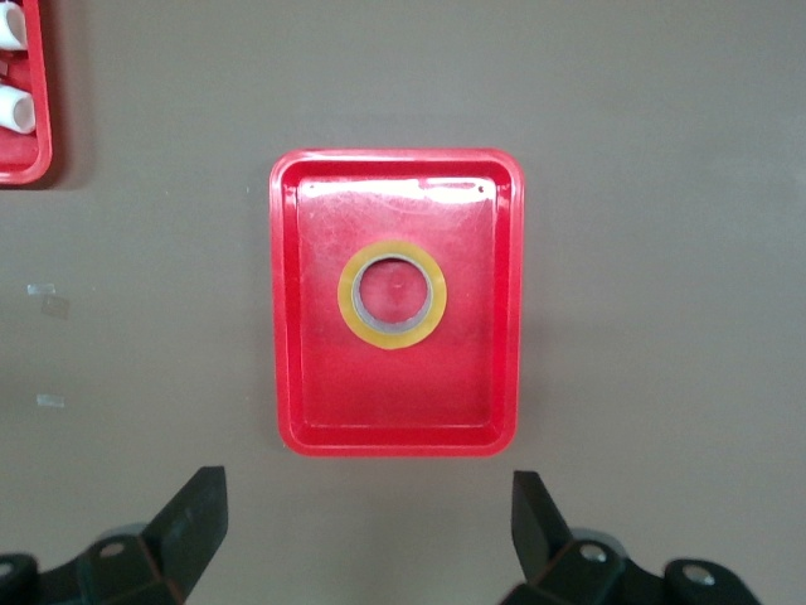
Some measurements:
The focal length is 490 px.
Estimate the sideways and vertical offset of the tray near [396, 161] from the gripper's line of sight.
0.2 inches to the right, 6.5 inches up
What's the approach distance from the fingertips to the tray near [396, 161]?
14.2 inches
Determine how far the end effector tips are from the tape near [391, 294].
15.4 inches
